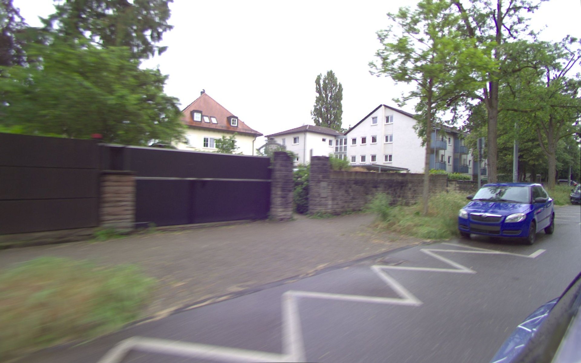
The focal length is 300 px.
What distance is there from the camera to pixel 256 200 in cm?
983

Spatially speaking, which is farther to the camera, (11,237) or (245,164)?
(245,164)

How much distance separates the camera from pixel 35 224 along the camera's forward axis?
19.4 ft

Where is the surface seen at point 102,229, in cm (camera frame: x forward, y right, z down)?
(668, -409, 109)

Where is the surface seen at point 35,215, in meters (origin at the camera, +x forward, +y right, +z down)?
(5.91, -4.94, 0.70)

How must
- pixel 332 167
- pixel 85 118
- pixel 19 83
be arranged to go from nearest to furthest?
pixel 19 83
pixel 85 118
pixel 332 167

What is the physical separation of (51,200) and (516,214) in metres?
10.4

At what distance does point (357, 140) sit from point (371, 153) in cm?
338

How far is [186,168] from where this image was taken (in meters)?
8.32

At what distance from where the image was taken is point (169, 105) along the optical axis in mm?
10530

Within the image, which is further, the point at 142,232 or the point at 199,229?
the point at 199,229

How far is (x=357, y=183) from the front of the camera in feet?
41.0

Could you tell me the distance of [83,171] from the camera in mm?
6400

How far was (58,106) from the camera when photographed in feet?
25.5

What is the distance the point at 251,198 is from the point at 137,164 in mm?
3515

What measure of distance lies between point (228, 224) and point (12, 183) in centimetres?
487

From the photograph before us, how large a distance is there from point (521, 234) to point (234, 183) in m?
7.53

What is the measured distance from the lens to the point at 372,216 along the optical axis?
11.2 metres

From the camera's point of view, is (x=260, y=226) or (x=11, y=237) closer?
(x=11, y=237)

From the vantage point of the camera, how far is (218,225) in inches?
349

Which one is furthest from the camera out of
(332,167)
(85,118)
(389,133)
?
(389,133)

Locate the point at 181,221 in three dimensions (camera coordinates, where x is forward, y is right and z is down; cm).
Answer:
(828, -289, 116)

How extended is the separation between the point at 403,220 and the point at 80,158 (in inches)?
330
